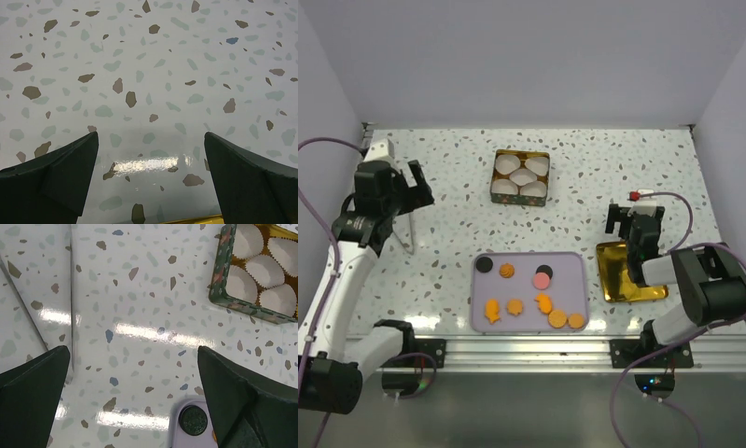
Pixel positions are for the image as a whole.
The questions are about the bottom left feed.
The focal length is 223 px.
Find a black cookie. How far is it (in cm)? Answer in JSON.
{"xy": [193, 419], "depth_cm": 36.0}
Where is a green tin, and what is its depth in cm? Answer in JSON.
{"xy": [221, 271], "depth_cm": 39.8}
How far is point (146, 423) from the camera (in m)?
0.358
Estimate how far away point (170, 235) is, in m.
0.423
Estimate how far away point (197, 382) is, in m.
0.388
